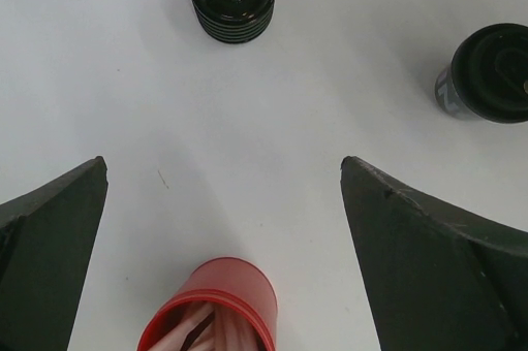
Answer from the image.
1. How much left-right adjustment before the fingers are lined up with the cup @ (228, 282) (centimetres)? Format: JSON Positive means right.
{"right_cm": 0.4}
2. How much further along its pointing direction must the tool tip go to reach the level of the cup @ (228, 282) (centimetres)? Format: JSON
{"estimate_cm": 2.9}
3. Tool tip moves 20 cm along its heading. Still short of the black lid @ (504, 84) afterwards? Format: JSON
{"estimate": false}
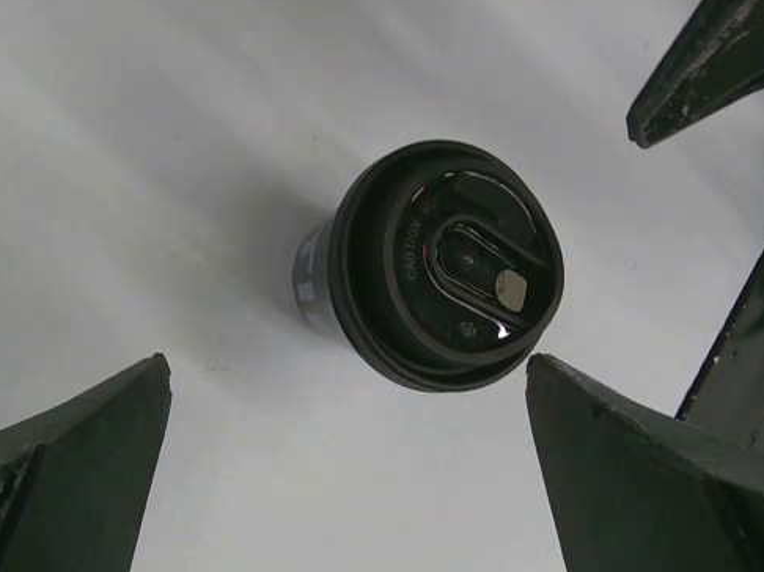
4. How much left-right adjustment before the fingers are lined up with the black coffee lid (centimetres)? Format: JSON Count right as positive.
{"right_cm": 3.3}
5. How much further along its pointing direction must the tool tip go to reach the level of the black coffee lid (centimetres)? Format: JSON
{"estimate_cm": 5.6}
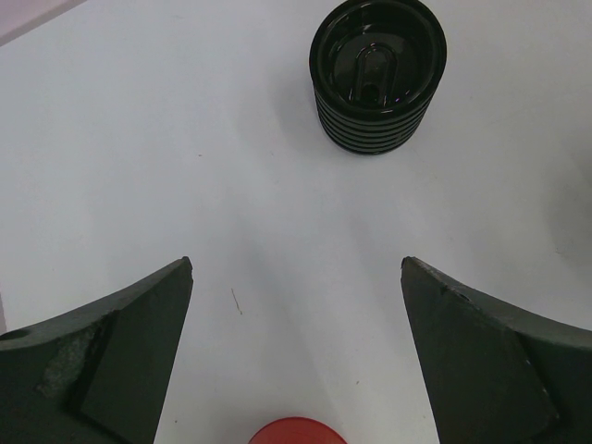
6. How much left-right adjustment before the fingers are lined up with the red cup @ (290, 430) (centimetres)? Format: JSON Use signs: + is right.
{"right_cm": -0.5}
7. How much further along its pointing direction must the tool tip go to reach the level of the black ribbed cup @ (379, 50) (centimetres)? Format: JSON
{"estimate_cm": 18.3}
